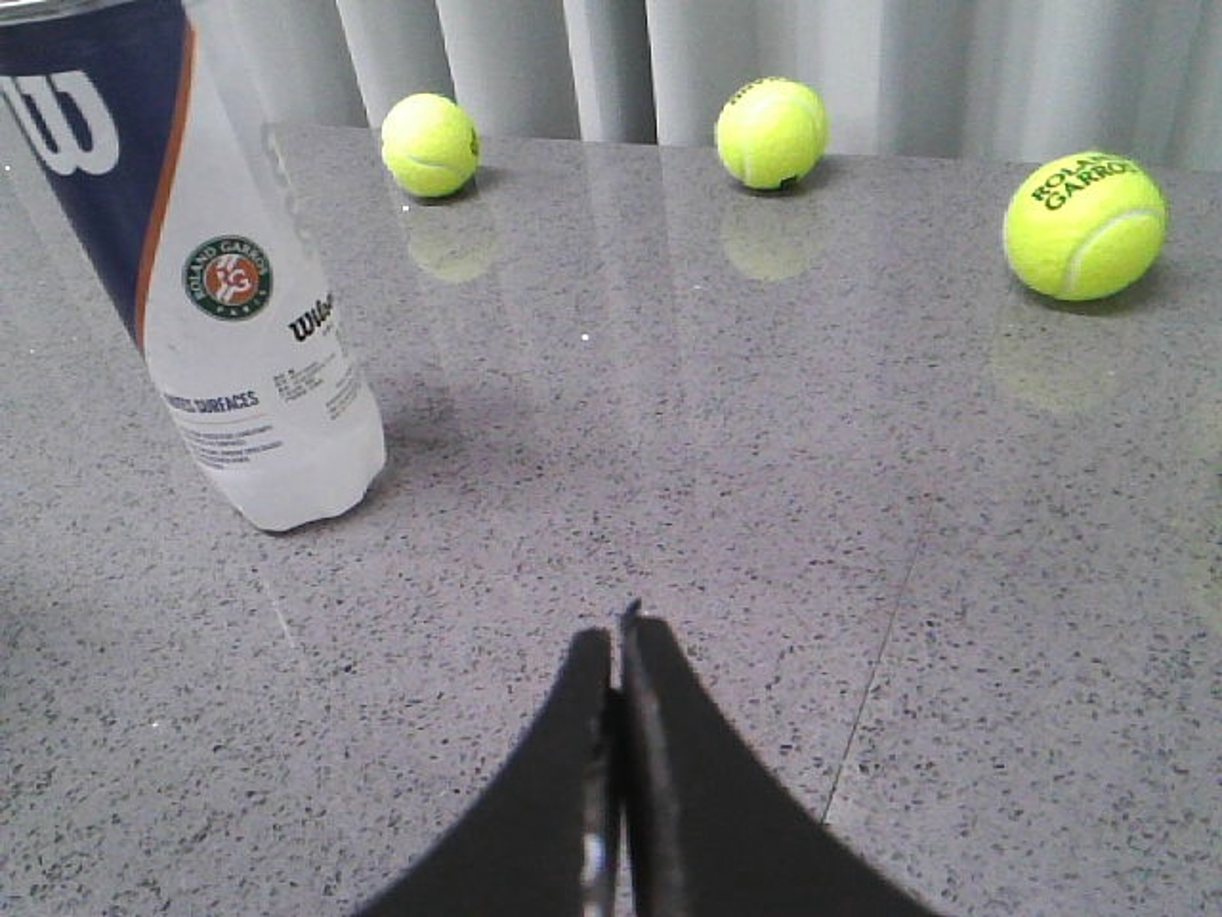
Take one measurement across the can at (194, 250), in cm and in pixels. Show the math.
Real size ~ 6.4 cm
Edge pixels: (106, 288), (289, 210)
Size in the image = sqrt((289 - 106)**2 + (288 - 210)**2) = 199 px
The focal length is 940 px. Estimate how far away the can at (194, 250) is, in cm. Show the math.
Distance from the camera = focal length * real size / size in the image = 940 * 6.4 / 199 = 30.2 cm
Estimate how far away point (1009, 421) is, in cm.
38.6
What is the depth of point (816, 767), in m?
0.27
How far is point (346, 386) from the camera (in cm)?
36.6
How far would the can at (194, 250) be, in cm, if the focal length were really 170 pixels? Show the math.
Distance from the camera = focal length * real size / size in the image = 170 * 6.4 / 199 = 5.5 cm
